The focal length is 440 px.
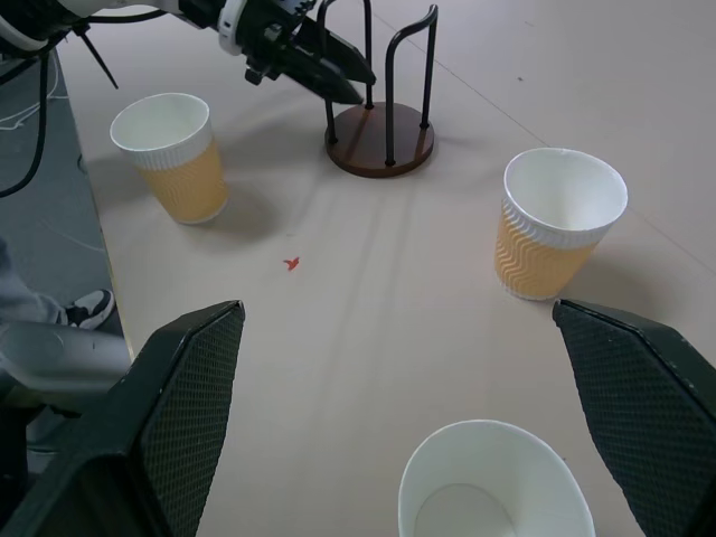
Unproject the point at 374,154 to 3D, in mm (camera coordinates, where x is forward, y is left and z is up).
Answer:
(401, -20, 105)

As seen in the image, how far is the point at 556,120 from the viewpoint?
17.16 inches

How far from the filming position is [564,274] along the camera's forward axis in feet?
0.943

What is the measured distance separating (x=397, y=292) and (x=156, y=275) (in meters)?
0.188

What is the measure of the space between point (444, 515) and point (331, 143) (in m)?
0.314

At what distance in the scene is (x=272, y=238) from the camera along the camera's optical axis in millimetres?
359

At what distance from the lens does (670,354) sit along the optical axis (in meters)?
0.070

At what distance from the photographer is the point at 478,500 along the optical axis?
241 mm

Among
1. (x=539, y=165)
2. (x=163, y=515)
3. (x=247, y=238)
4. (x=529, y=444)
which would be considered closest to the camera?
(x=163, y=515)

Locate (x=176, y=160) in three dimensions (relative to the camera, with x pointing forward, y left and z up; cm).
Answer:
(32.0, 12.8, 8.0)

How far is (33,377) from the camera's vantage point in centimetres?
43.6

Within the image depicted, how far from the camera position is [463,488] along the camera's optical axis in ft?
0.803

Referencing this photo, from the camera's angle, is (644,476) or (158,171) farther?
(158,171)

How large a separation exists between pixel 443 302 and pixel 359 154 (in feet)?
0.542

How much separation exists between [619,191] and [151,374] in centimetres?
28.4

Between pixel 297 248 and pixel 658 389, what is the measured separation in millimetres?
300

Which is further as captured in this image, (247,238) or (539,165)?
(247,238)

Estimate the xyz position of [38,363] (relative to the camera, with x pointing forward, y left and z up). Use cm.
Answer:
(44.3, 31.8, -9.3)

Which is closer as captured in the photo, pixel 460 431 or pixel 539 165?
pixel 460 431

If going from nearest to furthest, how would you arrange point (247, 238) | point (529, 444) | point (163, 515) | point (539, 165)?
point (163, 515), point (529, 444), point (539, 165), point (247, 238)

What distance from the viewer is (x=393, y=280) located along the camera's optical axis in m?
0.330

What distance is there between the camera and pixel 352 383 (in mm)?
284

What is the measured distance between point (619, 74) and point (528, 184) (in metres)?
0.301
